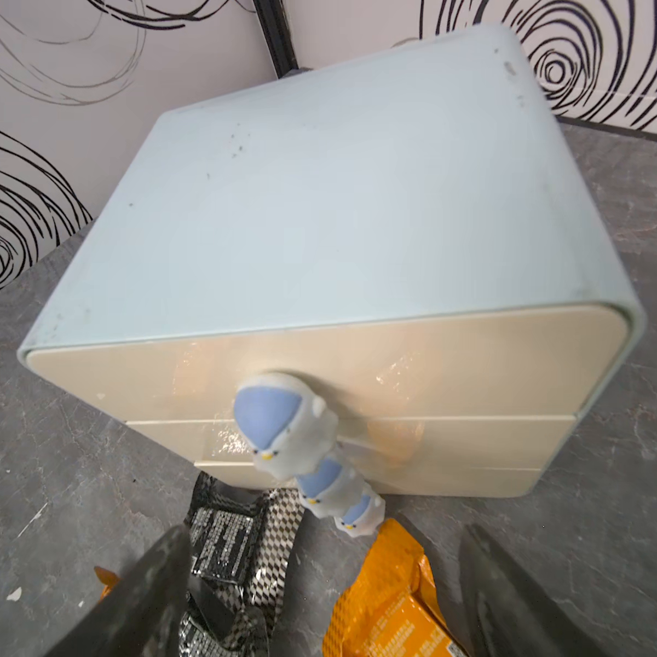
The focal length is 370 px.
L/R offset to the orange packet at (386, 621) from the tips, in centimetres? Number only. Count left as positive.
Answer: -2.8
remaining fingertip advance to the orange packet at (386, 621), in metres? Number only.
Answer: 0.034
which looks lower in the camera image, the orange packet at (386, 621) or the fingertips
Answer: the orange packet at (386, 621)
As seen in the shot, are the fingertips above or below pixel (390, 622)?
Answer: above
